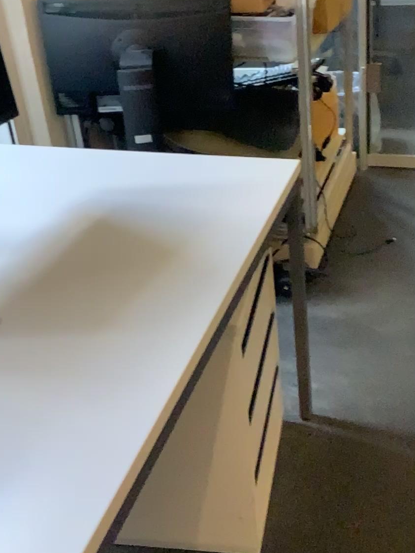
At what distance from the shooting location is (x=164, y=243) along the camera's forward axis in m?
1.45

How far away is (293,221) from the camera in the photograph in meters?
2.70

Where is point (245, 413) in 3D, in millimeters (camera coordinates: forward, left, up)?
(1799, -87, -304)

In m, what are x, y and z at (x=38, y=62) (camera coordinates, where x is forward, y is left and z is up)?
(2.35, 0.50, 0.64)

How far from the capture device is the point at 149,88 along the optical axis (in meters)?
2.34

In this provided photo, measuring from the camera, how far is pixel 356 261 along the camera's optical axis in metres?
2.70

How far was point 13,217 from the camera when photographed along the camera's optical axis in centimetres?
159

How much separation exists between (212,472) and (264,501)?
0.93ft

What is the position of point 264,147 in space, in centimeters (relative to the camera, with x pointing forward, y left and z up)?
(254, -18, 42)

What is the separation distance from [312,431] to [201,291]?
853mm

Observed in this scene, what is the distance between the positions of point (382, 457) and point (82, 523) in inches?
45.4

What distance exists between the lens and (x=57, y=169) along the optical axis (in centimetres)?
178

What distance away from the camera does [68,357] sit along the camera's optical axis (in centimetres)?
119

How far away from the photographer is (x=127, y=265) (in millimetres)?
1393

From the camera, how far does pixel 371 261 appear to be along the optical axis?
2.69m
